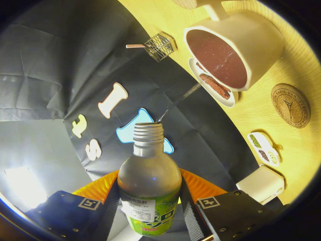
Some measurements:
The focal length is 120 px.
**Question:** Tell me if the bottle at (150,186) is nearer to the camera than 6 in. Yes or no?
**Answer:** yes

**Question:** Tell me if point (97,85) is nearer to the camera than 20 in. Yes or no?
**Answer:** no

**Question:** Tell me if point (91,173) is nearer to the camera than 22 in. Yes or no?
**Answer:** no

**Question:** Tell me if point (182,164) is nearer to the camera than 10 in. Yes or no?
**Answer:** no

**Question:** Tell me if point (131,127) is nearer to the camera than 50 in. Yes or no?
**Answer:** yes

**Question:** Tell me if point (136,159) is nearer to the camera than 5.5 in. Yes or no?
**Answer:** yes

